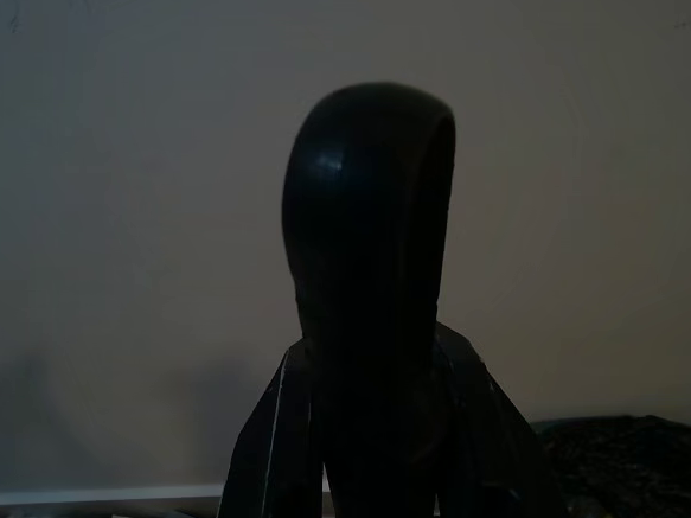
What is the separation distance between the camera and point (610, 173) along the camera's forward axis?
1.209 feet

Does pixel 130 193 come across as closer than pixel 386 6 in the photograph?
No

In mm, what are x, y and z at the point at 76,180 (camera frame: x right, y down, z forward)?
(-215, -62, 375)

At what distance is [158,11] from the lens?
0.970 ft

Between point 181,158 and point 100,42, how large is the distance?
0.302 feet

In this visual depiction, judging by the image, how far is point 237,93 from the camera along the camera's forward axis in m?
0.329

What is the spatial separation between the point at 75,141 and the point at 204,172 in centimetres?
9.7

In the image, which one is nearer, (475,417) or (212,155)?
(475,417)

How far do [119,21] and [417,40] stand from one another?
0.627 ft

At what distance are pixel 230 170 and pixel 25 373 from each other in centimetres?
37.7

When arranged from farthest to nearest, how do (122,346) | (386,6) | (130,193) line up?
(122,346), (130,193), (386,6)

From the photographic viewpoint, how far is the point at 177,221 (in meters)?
0.399

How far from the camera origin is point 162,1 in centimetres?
29.2

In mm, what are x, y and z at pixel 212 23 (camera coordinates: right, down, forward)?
(-84, -150, 300)

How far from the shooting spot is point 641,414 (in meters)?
0.581

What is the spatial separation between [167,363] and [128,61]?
32.3cm

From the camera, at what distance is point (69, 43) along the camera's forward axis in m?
0.309

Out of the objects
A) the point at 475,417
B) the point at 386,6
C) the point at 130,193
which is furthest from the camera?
the point at 130,193

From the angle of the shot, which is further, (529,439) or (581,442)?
(581,442)

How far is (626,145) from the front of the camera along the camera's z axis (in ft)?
1.161

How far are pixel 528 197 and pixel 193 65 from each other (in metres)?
0.266

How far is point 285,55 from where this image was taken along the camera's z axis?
1.023ft

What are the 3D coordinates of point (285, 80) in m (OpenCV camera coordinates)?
(-0.041, -0.121, 0.322)
